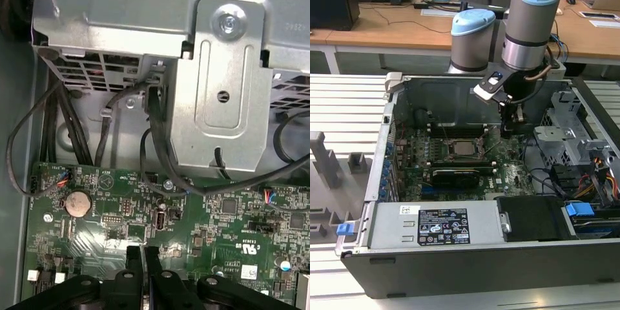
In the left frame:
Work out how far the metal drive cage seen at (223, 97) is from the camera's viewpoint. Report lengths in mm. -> 127 millimetres, roughly.
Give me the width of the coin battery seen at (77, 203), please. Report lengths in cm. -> Somewhere near 2 centimetres.
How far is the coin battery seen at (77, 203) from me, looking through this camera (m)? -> About 0.20 metres from the camera.
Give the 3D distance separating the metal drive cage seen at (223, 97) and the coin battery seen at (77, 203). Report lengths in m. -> Best guess: 0.13 metres.
